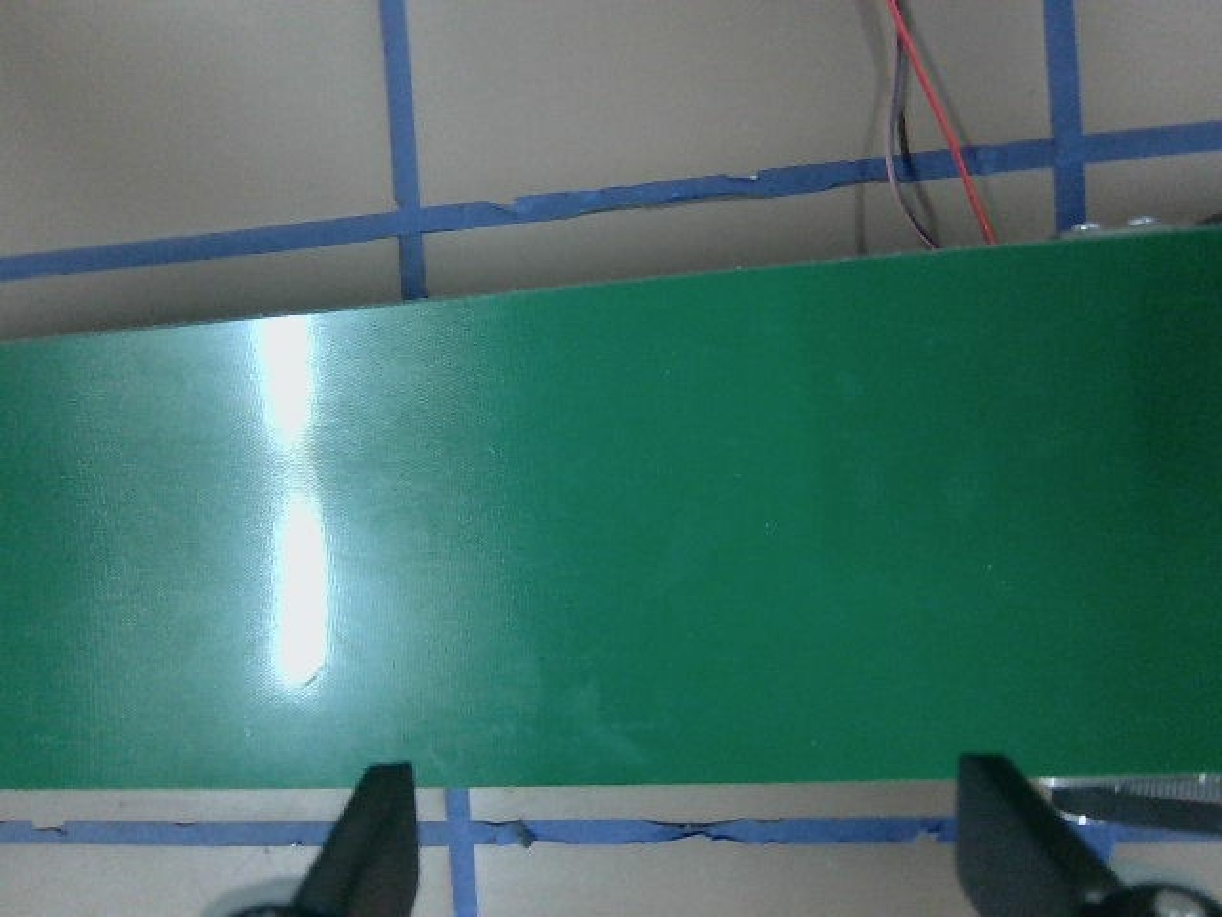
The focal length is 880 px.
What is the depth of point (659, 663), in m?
0.262
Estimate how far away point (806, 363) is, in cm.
25.3
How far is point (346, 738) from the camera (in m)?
0.277
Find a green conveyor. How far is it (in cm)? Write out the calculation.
Pixel: (850, 520)
Edge pixels: (605, 285), (618, 782)
Size in the image = √((618 - 605)² + (782 - 285)²) = 497 px
True size ≈ 14.8 cm
Depth = focal length × true size / size in the image = 880 × 14.8 / 497 = 26.2 cm
